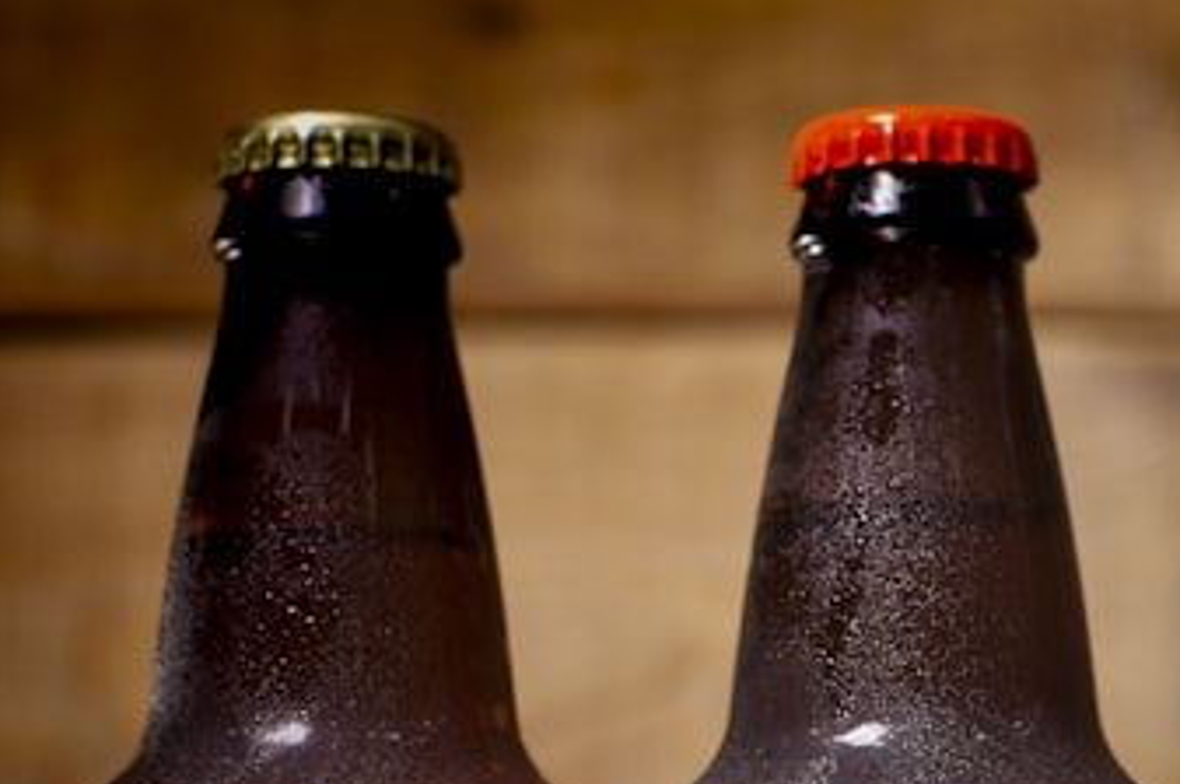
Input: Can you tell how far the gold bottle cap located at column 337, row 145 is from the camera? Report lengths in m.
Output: 0.653 m
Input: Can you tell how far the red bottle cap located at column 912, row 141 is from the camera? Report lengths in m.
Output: 0.652 m
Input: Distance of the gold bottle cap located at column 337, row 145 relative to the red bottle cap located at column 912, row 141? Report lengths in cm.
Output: 7.0 cm
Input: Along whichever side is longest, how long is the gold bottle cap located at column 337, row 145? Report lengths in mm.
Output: 29 mm
